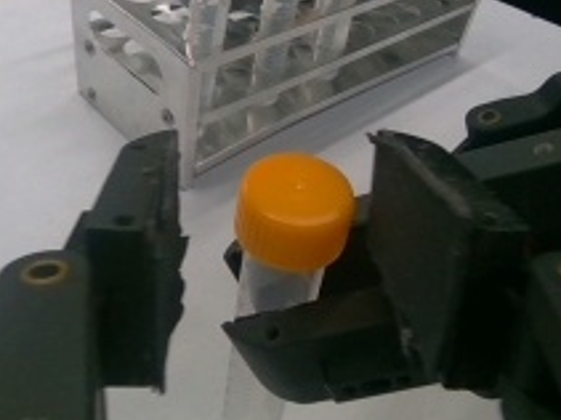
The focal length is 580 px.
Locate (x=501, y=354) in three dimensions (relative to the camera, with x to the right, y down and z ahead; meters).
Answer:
(0.029, 0.019, 0.081)

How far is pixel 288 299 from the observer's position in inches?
4.57

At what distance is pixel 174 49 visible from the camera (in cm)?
23.3

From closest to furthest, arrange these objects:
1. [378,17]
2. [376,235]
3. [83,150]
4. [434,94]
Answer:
[376,235] → [83,150] → [378,17] → [434,94]

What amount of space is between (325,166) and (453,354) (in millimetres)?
42

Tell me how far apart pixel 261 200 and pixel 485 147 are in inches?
2.59

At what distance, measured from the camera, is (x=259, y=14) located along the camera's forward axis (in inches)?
10.35

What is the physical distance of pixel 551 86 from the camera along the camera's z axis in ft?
0.47

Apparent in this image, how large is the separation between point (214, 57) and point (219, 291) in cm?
9.7

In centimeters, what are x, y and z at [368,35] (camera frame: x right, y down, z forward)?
(4.7, -9.5, 31.6)

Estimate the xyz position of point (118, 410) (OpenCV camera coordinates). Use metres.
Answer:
(-0.056, 0.069, 0.199)

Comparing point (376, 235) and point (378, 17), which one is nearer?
point (376, 235)

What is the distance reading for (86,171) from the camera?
0.28 metres

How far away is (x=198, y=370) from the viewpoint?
21.5 centimetres

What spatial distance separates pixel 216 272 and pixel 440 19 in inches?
8.81

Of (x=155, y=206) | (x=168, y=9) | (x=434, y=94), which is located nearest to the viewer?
(x=155, y=206)

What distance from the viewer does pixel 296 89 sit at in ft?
0.96

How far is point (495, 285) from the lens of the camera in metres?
0.08

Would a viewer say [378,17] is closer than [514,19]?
Yes

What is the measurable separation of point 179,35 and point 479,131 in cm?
14.5

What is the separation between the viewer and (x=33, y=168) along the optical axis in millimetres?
272

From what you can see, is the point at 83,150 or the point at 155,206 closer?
the point at 155,206

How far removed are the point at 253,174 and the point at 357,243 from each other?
0.04 metres
